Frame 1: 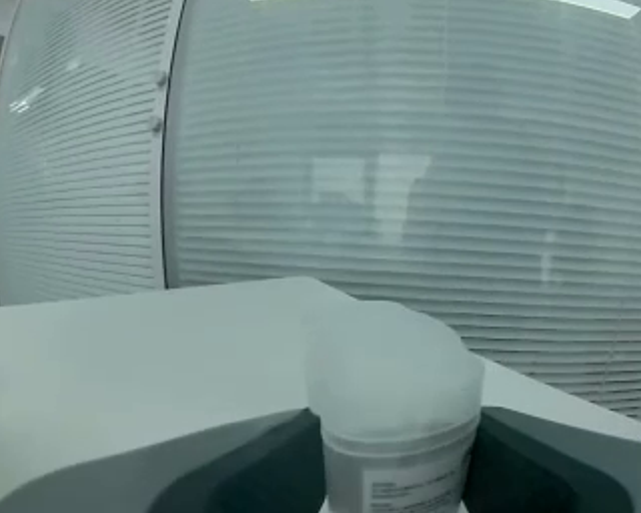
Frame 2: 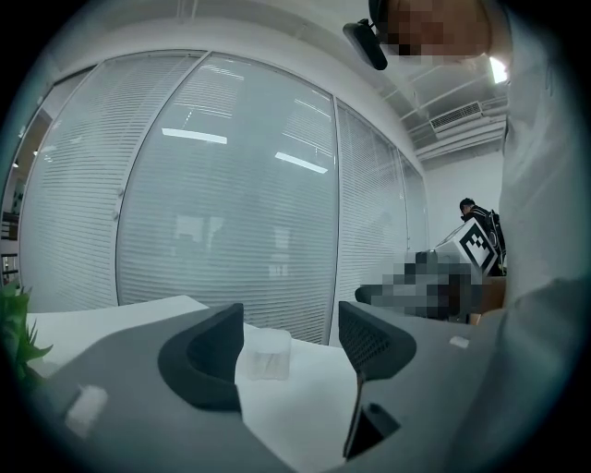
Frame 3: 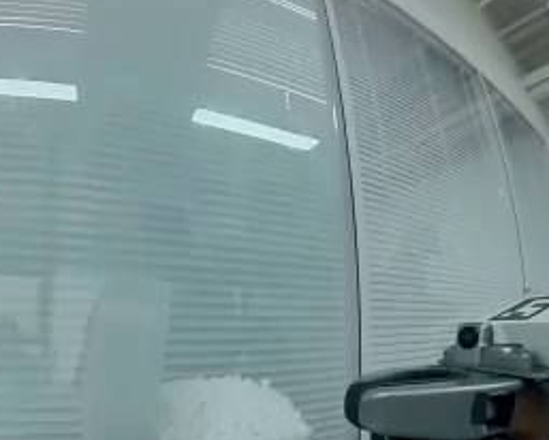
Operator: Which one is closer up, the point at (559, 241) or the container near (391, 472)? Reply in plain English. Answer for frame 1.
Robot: The container near (391, 472) is nearer.
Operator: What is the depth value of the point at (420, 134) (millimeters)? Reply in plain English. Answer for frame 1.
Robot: The point at (420, 134) sits about 447 mm away.
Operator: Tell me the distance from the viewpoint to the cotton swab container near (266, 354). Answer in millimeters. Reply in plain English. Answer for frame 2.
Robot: That's 172 mm.
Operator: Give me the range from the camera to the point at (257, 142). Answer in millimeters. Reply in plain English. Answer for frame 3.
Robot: Maybe 721 mm.
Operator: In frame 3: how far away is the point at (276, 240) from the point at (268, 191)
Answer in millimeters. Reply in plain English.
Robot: About 107 mm apart.
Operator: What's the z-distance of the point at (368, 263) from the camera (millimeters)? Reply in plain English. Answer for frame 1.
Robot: Estimated at 508 mm.
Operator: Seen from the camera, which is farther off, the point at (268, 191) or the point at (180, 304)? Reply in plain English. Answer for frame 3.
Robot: I think the point at (268, 191).
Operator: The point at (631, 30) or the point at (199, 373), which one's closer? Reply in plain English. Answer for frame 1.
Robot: The point at (199, 373) is nearer.
